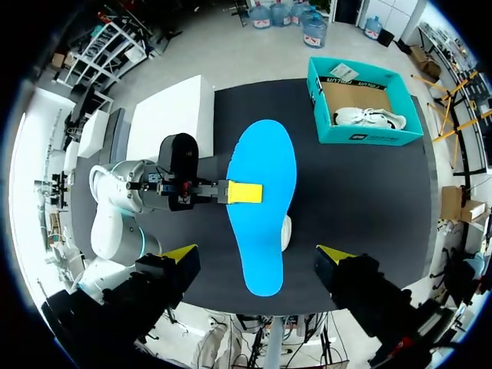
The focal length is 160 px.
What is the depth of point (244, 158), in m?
0.203
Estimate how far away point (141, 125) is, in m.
0.507
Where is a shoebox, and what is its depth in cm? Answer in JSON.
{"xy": [339, 82], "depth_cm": 50.8}
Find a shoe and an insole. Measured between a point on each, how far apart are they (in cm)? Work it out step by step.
Shoe: pixel (370, 117), depth ~ 41.1 cm
Insole: pixel (264, 157), depth ~ 19.8 cm
Gap across the image ~ 42.6 cm
Depth gap = 41.1 - 19.8 = 21.3 cm
Straight-line distance = sqrt(gap across the image**2 + depth gap**2) = sqrt(42.6**2 + 21.3**2) = 47.6 cm
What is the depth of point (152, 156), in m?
0.483
